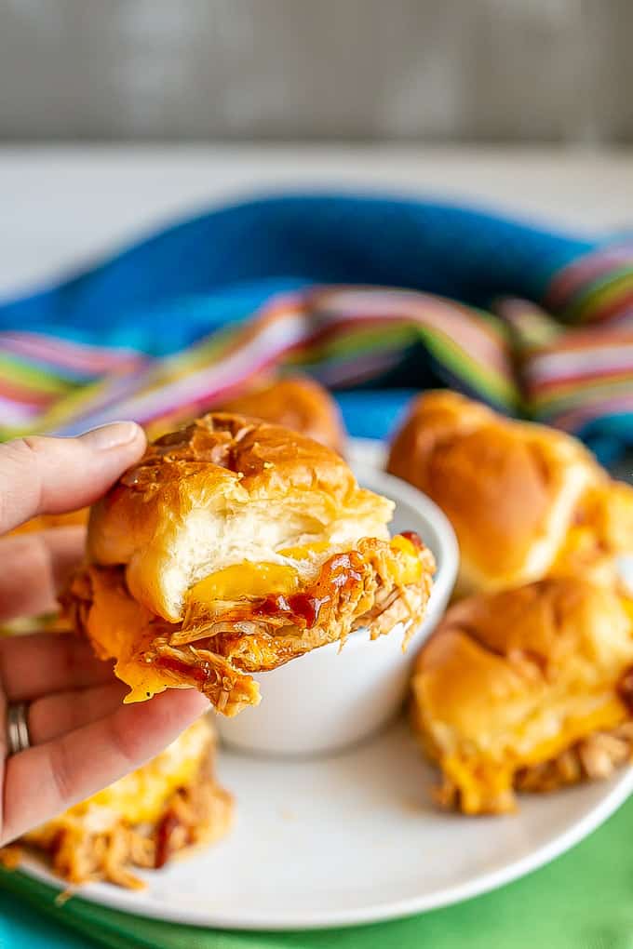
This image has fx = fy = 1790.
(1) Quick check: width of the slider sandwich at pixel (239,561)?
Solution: Best guess: 2.7 inches.
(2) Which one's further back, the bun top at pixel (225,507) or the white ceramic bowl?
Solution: The white ceramic bowl is deeper.
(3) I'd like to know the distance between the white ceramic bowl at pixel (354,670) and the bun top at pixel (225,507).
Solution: Just about 3.6 inches.
